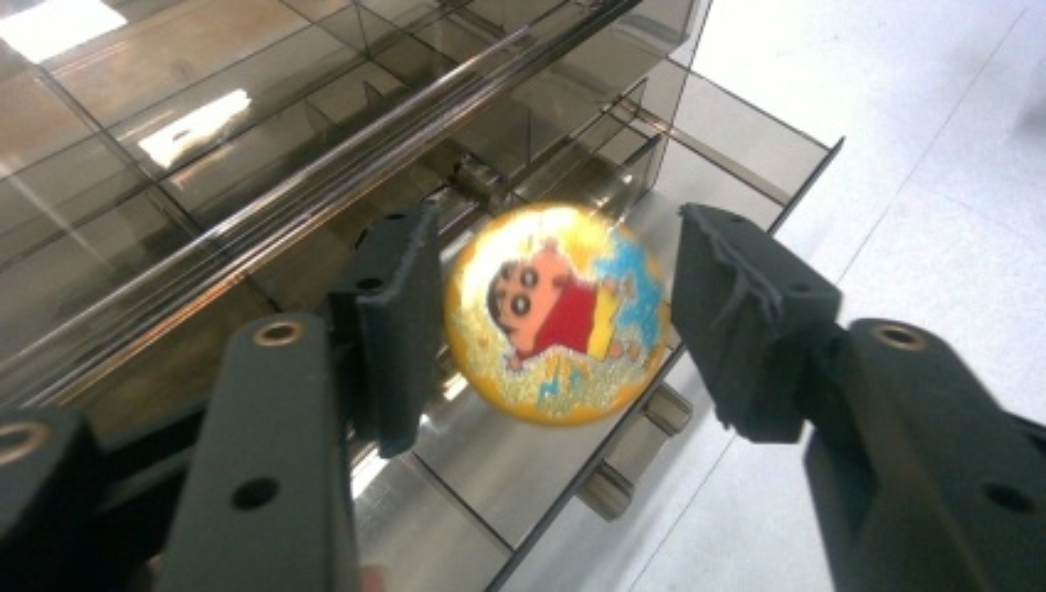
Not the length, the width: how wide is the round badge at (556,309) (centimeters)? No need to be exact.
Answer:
Around 4 cm.
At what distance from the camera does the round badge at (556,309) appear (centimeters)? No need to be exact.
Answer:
Around 9 cm.
